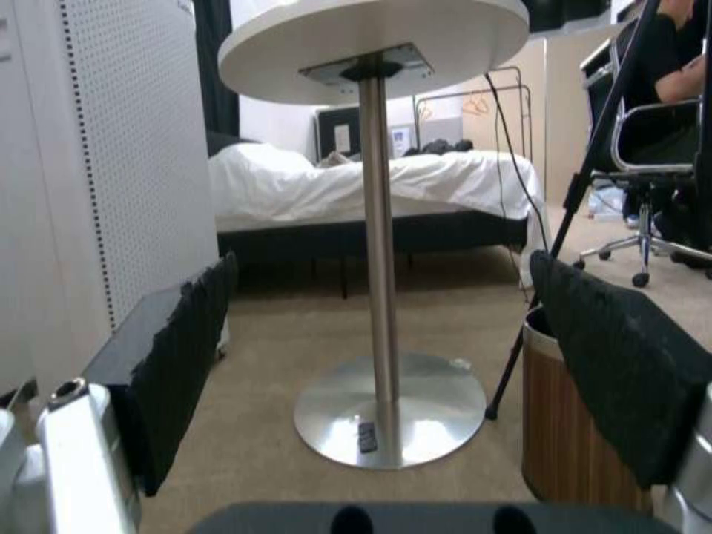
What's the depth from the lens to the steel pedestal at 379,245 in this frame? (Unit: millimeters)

about 972 millimeters

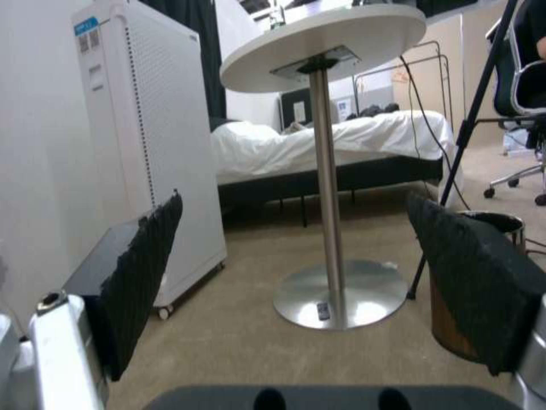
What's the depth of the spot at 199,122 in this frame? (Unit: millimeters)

about 1455 millimeters

